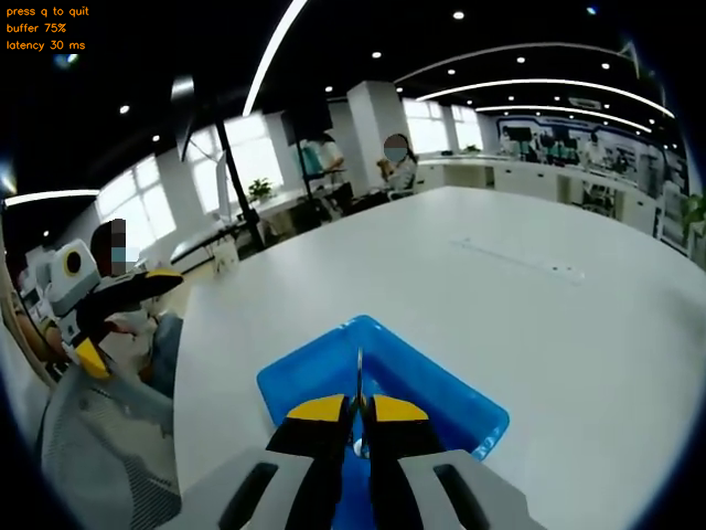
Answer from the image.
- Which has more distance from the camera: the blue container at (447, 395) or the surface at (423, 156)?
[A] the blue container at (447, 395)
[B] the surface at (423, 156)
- B
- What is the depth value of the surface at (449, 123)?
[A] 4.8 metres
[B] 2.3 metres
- A
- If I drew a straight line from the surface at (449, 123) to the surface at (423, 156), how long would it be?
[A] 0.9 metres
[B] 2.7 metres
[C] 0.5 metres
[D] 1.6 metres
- D
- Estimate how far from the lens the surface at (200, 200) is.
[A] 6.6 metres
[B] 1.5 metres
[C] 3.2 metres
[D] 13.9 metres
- C
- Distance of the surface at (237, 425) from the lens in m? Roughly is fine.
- 0.2 metres
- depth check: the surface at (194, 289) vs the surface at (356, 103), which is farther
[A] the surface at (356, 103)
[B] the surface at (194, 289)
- A
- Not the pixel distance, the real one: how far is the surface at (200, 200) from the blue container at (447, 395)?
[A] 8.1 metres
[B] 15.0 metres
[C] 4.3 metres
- C
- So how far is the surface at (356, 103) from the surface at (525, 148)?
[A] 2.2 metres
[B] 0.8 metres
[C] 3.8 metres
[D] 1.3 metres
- C
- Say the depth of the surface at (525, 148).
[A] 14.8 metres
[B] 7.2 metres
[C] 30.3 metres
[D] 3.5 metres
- D
